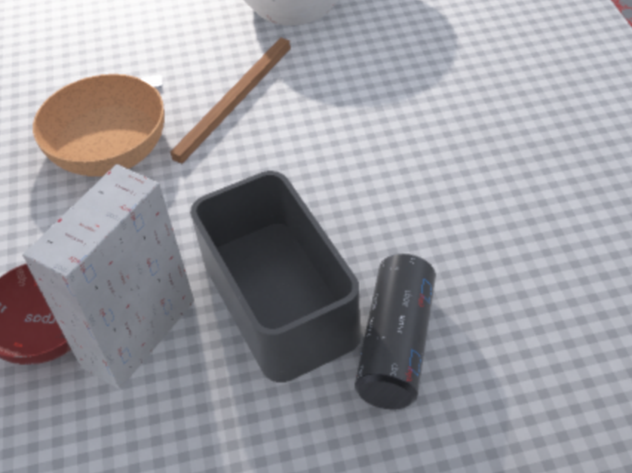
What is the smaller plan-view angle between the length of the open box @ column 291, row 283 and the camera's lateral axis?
63 degrees

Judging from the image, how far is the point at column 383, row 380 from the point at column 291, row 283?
16.3 cm

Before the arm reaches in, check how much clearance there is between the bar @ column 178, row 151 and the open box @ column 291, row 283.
12.6 cm

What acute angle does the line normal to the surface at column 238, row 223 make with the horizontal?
0 degrees

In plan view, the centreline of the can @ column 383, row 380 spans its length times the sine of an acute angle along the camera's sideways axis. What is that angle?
17 degrees

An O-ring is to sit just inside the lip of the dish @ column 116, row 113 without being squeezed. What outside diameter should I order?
13.7 cm

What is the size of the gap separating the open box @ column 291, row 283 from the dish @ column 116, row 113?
13.6 cm

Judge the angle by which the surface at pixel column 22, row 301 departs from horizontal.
38 degrees

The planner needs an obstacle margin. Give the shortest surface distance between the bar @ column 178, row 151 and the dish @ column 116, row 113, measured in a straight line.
1.7 cm

